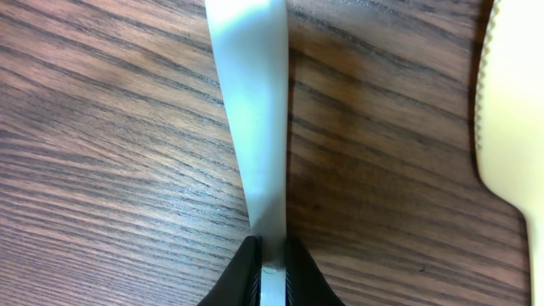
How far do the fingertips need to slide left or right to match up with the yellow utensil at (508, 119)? 6.7 cm to the right to line up with the yellow utensil at (508, 119).
